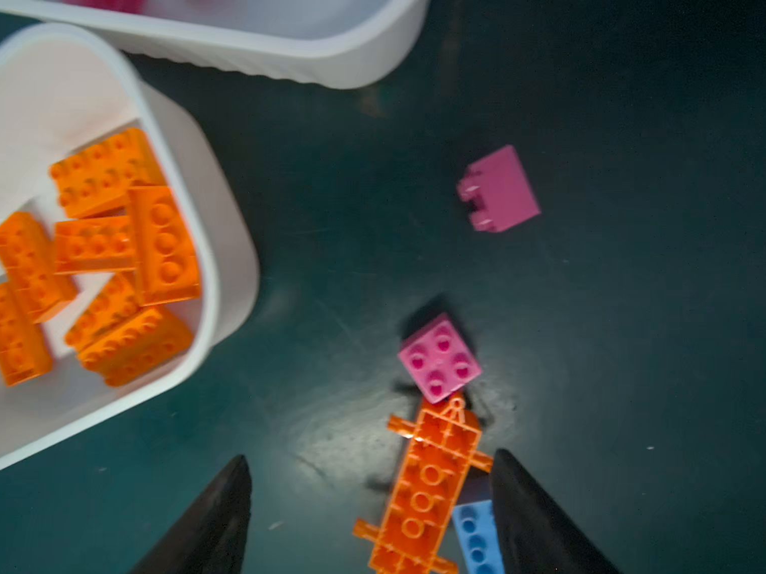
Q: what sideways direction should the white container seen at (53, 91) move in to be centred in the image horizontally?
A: right
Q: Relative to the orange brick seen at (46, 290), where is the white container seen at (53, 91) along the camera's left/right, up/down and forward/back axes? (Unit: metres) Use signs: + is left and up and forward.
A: -0.051, +0.100, -0.051
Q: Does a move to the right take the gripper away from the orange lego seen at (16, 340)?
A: Yes.
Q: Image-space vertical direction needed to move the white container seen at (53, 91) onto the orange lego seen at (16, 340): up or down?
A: down
